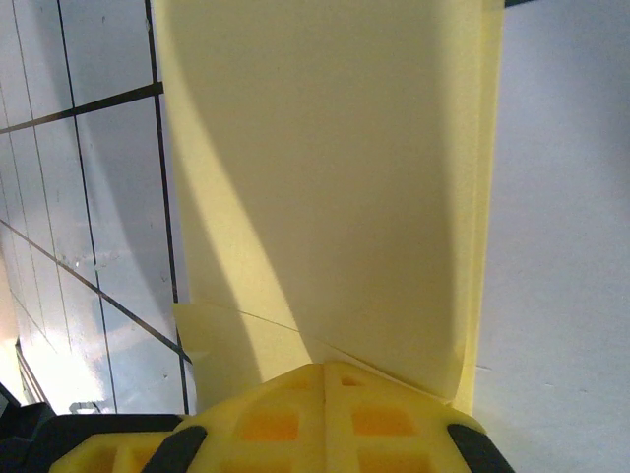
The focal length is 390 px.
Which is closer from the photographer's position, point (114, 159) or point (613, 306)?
point (613, 306)

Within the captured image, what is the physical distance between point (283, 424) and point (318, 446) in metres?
0.016

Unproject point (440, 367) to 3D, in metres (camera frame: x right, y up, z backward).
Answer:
(0.024, -0.024, -0.072)

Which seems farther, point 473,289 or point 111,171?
point 111,171

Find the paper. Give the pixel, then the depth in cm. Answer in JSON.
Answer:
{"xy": [340, 197], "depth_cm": 8.2}

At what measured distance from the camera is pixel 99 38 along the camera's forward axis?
0.162 m

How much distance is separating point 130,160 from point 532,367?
0.519 ft

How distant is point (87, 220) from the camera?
0.217 metres

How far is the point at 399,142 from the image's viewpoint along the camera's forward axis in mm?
70

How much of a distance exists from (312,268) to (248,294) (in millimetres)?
30

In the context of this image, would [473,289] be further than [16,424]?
No

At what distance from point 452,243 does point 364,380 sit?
0.110ft

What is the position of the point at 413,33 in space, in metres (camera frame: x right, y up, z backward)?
(0.017, 0.035, -0.065)

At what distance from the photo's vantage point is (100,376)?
25.5 centimetres

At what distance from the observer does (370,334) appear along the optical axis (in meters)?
0.083

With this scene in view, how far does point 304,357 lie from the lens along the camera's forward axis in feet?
0.327

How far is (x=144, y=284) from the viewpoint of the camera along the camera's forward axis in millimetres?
172

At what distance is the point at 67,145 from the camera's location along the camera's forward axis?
8.70 inches
